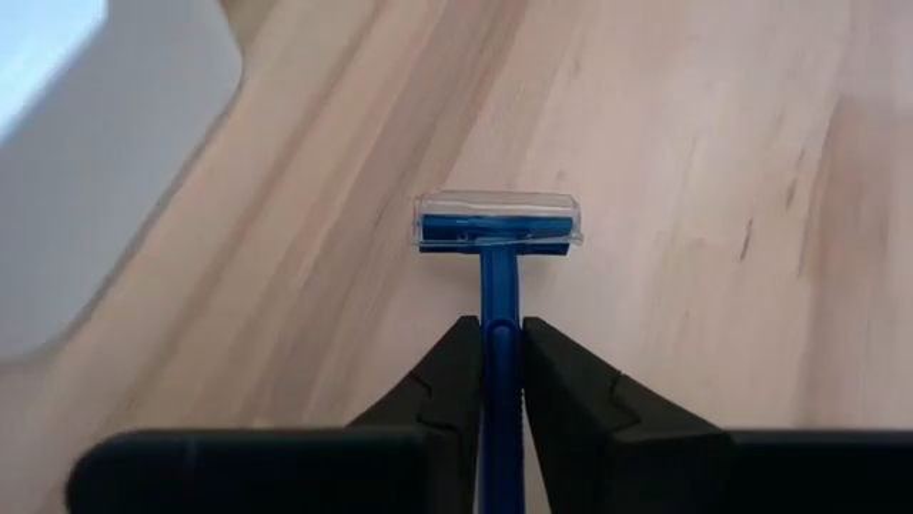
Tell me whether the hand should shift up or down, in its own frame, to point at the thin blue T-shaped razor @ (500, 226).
You'd move up.
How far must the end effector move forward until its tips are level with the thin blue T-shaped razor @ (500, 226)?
Roughly 0.011 m ahead of the tips.
